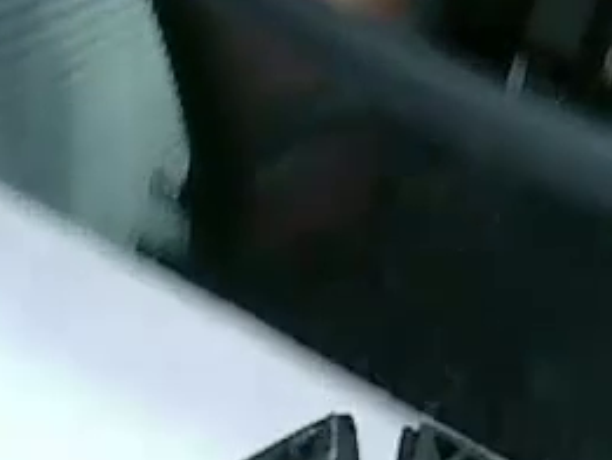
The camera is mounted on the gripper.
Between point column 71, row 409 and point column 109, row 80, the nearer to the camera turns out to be point column 71, row 409.
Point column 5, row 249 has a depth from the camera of 57.0 cm.
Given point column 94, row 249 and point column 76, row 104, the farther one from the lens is point column 76, row 104.
